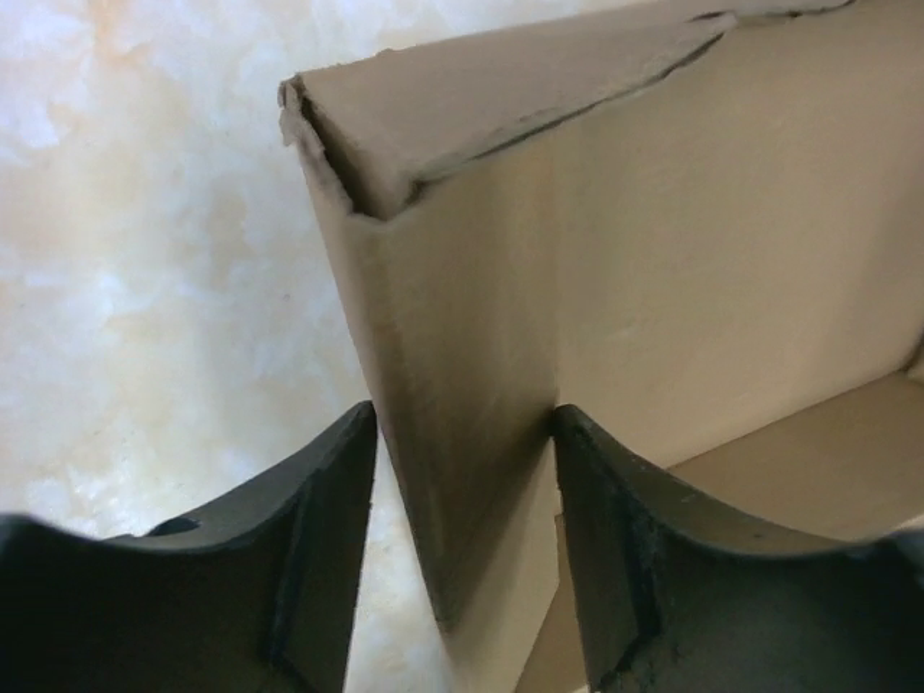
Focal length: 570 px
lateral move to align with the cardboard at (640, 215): Right: 4.8 centimeters.
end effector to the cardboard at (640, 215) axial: 5.4 centimeters.
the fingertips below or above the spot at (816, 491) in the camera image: Above.
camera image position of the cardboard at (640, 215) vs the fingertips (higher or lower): Higher.
